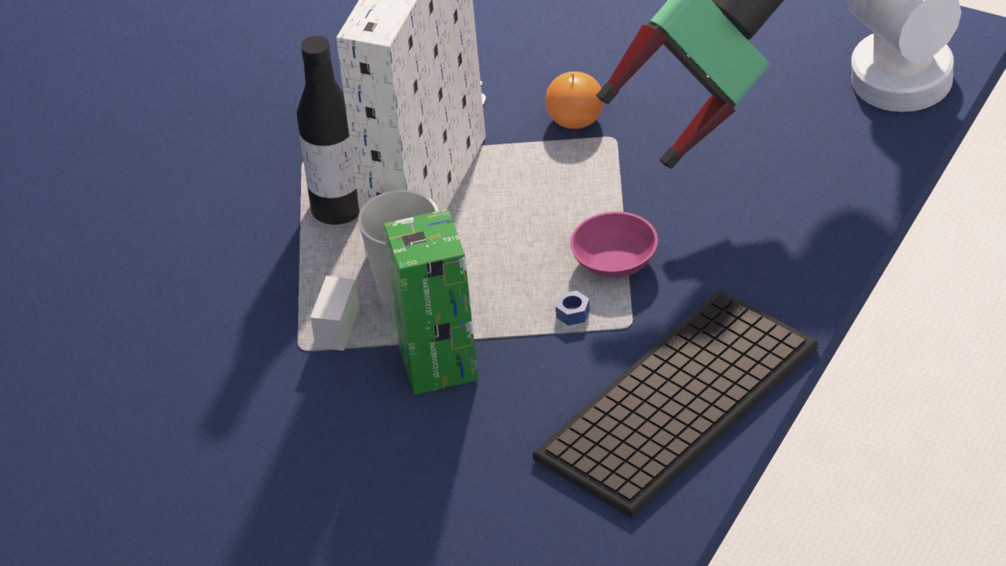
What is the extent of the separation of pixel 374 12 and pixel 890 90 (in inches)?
24.87

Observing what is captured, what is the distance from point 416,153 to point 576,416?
1.127ft

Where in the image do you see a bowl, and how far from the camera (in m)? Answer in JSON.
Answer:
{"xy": [614, 243], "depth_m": 3.471}

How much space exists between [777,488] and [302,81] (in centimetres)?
102.4

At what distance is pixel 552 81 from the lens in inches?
144.97

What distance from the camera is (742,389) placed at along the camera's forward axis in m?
3.285

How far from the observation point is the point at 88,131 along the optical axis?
3674 mm

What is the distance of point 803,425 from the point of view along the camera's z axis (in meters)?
4.446

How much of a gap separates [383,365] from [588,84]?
43.6 cm

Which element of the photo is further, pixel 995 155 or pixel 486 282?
pixel 995 155

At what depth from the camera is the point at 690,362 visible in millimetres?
3318

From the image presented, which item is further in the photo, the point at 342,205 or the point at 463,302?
the point at 342,205

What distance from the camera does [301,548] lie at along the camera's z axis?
10.473ft

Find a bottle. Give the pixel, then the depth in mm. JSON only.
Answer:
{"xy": [325, 138], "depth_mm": 3442}

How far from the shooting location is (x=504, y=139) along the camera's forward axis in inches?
142.33

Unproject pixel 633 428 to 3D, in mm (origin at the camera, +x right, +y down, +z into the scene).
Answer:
(132, 147, 3256)

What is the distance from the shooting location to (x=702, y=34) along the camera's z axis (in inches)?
134.63

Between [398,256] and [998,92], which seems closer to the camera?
[398,256]

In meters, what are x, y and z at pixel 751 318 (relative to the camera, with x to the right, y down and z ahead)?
(0.259, 0.037, 3.358)
